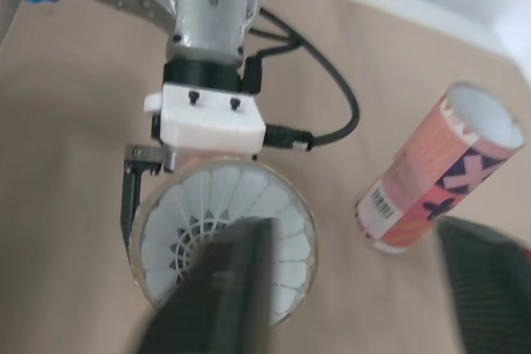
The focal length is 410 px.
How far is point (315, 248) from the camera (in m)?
0.166
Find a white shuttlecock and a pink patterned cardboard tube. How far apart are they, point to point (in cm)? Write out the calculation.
White shuttlecock: pixel (207, 195), depth ≈ 16.0 cm
Pink patterned cardboard tube: pixel (468, 134), depth ≈ 27.4 cm
Offset in the image plane ≈ 15.1 cm
Depth offset = 27.4 - 16.0 = 11.4 cm
Straight-line distance = √(offset in the image plane² + depth offset²) = √(15.1² + 11.4²) = 18.9 cm
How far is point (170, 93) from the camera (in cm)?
19.6
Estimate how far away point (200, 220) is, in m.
0.159
